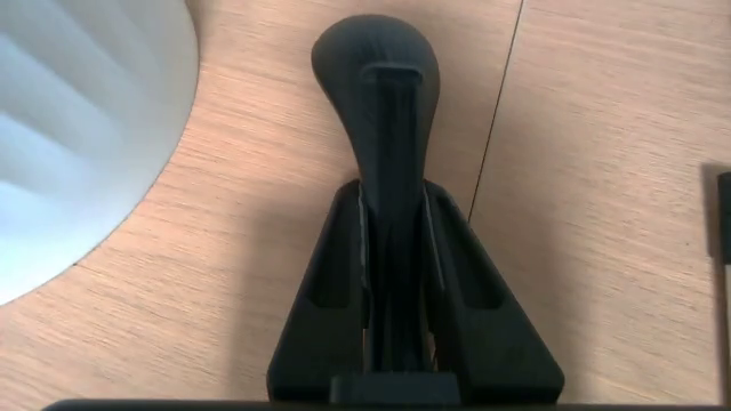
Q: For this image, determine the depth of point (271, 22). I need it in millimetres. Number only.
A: 143
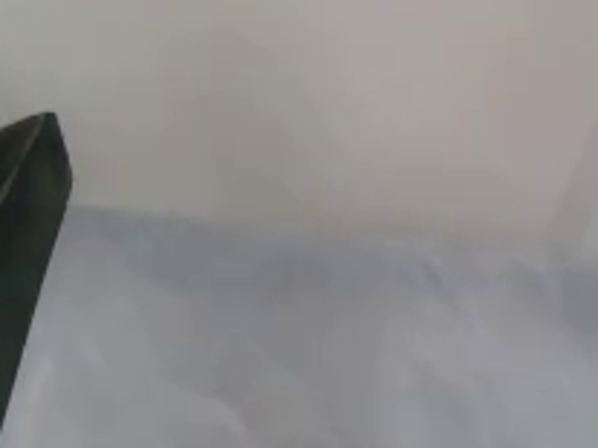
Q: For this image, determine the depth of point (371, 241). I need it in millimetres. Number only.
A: 723
